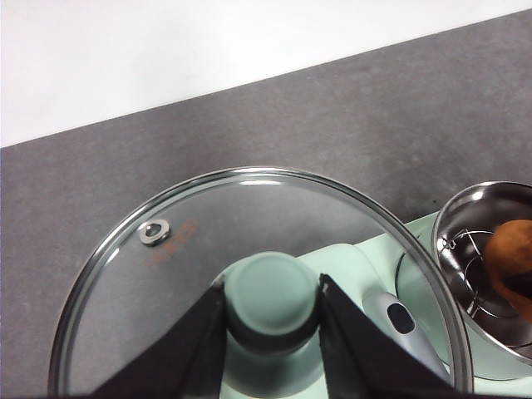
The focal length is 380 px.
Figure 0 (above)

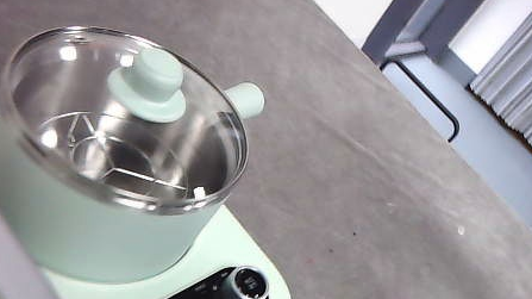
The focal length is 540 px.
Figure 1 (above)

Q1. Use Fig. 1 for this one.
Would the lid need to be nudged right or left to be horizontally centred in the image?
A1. right

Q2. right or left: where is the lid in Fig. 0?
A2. left

